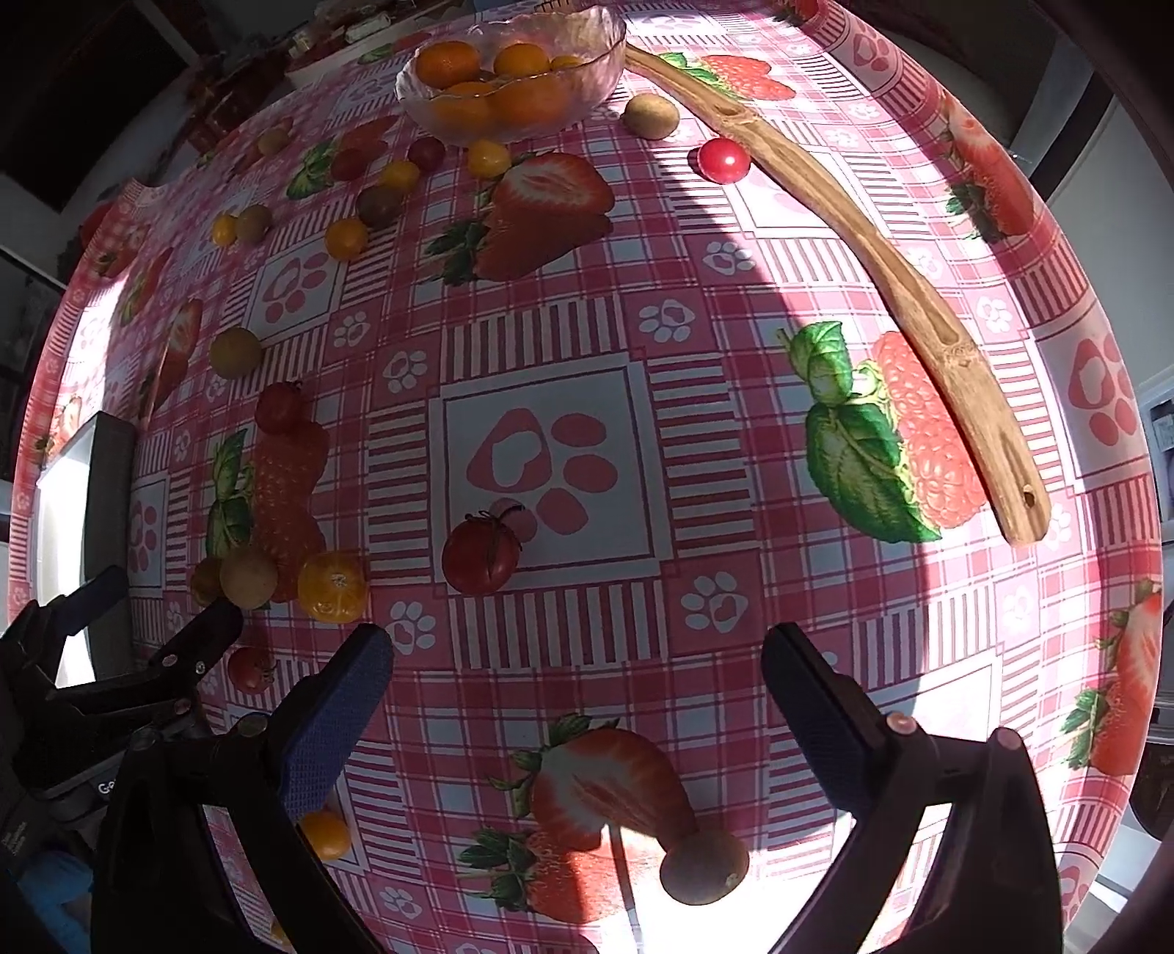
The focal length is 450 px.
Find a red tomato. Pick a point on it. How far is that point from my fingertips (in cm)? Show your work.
Where the fingertips would meet: pixel (579, 625), depth ≈ 12.9 cm
Red tomato: pixel (483, 551), depth ≈ 12.5 cm
Ahead = object depth − fingertip depth = 12.5 − 12.9 = -0.4 cm
Right of the fingertips ≈ -2.7 cm
Down from the fingertips ≈ -2.2 cm
Straight-line distance = √(ahead² + right² + down²) = √((-0.4)² + (-2.7)² + (-2.2)²) = 3.5 cm
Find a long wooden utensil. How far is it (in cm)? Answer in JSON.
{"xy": [797, 177], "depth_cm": 14.2}
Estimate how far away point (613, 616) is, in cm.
13.1
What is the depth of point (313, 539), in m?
0.153
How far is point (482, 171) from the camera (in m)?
0.167
